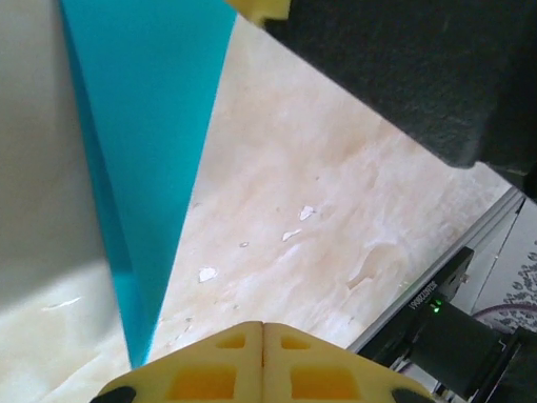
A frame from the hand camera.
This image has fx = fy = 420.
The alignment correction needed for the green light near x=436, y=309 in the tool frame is 0.148 m to the right and 0.171 m down.
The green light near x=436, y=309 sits 0.350 m from the camera.
